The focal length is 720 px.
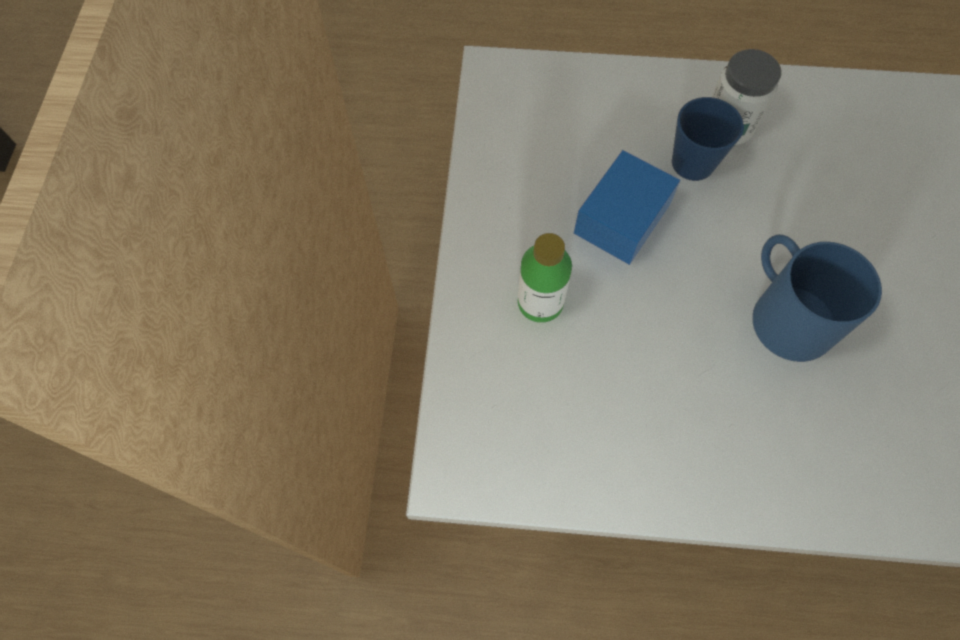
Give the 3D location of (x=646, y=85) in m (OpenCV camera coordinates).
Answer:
(0.216, -0.304, 0.939)

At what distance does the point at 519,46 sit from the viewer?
2139 mm

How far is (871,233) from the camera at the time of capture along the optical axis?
0.848 meters

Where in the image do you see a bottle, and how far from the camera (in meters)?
[544,279], 0.719 meters

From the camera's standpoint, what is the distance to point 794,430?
0.754m

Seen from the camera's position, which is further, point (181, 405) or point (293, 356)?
point (293, 356)

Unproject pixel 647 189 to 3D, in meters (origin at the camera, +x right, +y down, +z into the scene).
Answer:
(0.188, -0.146, 0.813)

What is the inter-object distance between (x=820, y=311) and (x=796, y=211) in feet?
0.434

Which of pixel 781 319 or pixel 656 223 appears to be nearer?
pixel 781 319

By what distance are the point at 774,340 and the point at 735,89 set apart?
0.944 ft

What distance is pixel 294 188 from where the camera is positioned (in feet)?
2.947

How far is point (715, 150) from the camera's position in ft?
2.645

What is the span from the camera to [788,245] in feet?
2.438

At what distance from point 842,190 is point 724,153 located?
17.1 cm

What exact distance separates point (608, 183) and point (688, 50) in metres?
1.531

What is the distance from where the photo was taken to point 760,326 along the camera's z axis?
0.784 metres

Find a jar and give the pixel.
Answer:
(749, 86)

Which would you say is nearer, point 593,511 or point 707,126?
point 593,511

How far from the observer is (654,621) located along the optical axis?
4.942ft
